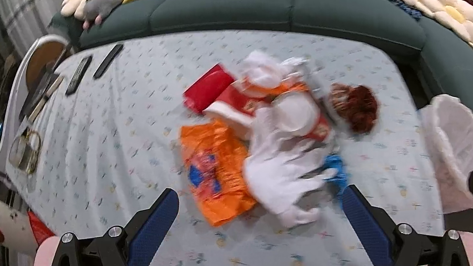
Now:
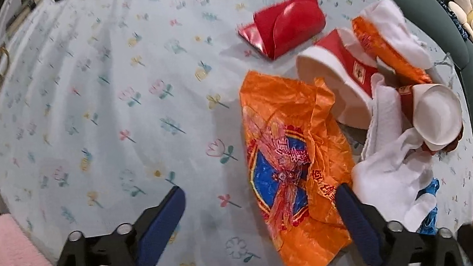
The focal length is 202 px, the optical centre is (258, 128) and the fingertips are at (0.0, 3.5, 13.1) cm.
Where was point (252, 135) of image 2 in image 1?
[187, 158]
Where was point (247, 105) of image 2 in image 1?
[183, 143]
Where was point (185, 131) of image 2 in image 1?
[161, 163]
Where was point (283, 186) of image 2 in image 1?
[206, 179]
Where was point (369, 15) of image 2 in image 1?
[243, 68]
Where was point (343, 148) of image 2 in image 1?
[242, 152]
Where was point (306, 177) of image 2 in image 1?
[216, 172]
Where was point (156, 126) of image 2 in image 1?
[147, 164]
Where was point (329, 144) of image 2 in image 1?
[232, 152]
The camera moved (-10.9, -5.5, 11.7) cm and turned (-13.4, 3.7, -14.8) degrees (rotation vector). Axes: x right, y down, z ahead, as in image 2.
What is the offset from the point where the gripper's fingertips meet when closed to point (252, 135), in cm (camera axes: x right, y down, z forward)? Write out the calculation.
In image 1: (187, 158)
Lens distortion: too large to triangulate
Depth ≈ 13.9 cm
Right of the camera = (x - centre x) · depth / focal length = (252 - 258) · 13.9 / 202 = -0.4 cm
Down from the camera = (y - centre y) · depth / focal length = (135 - 128) · 13.9 / 202 = 0.5 cm
Offset = (right, down, depth) - fingertips = (-0.4, 0.5, 13.9) - (0.0, 3.5, 13.1) = (-0.4, -3.0, 0.8) cm
Is that point where the fingertips would close? no
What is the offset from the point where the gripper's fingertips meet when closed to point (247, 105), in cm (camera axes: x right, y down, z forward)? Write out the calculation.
In image 1: (183, 143)
Lens distortion: too large to triangulate
Depth ≈ 14.2 cm
Right of the camera = (x - centre x) · depth / focal length = (247 - 258) · 14.2 / 202 = -0.8 cm
Down from the camera = (y - centre y) · depth / focal length = (105 - 128) · 14.2 / 202 = -1.6 cm
Offset = (right, down, depth) - fingertips = (-0.8, -1.6, 14.2) - (0.0, 3.5, 13.1) = (-0.8, -5.1, 1.1) cm
Is that point where the fingertips would close? no
